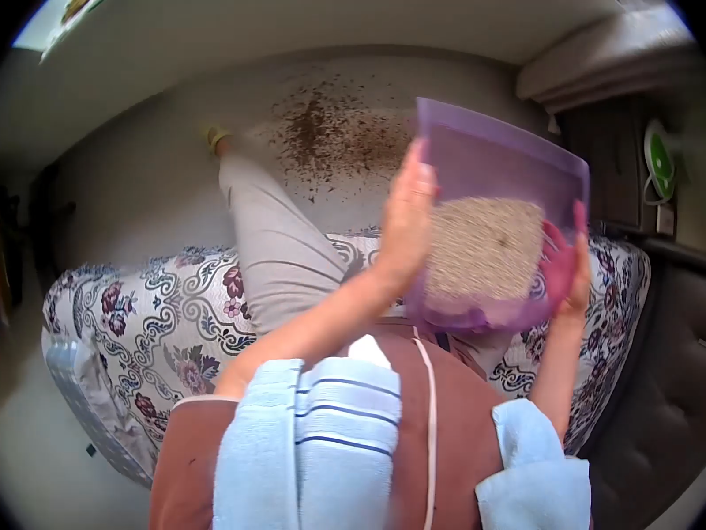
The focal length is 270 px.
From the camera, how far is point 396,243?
0.238 meters

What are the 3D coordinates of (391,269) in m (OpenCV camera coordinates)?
(0.034, 0.004, 0.239)

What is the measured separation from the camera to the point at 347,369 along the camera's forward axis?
18.3 centimetres

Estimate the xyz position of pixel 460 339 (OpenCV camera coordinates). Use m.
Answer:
(0.168, 0.114, 0.389)

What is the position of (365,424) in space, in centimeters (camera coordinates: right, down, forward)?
(0.8, 9.7, 14.6)

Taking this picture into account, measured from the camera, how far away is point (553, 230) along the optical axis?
0.308m

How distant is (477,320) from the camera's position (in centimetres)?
32.5

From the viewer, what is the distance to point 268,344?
26.9cm

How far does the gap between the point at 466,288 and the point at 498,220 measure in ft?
0.320

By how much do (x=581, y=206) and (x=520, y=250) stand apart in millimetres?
114

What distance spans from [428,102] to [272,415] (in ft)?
1.034

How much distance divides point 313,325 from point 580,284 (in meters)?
0.335

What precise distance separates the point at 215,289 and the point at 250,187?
208 mm

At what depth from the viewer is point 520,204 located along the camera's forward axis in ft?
0.985

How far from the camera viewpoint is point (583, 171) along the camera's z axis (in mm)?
252

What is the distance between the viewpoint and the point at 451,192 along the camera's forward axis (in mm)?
301

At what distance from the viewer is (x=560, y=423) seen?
0.246 m
